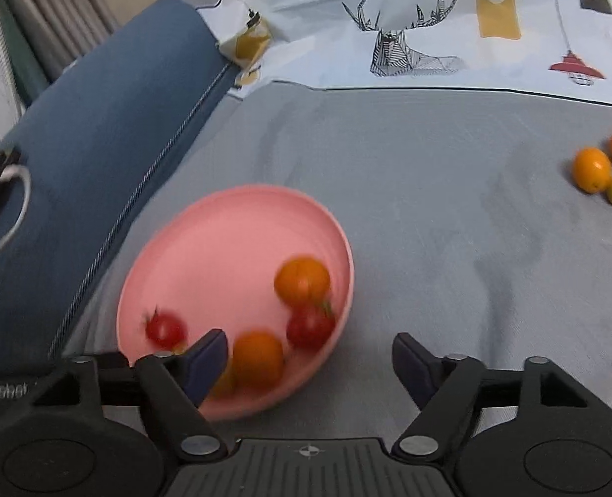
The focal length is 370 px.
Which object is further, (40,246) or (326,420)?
(40,246)

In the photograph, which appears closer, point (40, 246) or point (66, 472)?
point (66, 472)

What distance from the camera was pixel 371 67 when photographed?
431 millimetres

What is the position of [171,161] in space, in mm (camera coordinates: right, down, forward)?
(-161, -104, 415)

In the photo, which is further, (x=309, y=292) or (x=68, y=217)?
(x=68, y=217)

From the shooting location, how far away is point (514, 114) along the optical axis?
322 millimetres

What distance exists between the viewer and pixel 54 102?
319mm

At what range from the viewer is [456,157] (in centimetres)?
31.2

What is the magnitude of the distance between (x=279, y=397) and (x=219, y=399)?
0.153 feet

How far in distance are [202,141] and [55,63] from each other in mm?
532

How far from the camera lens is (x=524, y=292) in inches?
8.66

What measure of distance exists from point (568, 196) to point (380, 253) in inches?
6.78

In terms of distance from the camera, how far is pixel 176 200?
0.358 meters

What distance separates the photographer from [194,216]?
329 mm

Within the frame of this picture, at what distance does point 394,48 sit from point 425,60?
1.77 inches

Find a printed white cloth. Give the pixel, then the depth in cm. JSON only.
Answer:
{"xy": [463, 18], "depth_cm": 41.7}

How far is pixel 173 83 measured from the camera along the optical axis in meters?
0.407

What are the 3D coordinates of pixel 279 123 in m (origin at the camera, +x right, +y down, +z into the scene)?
(-0.031, -0.143, 0.407)

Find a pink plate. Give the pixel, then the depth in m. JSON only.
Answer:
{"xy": [215, 241], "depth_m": 0.318}
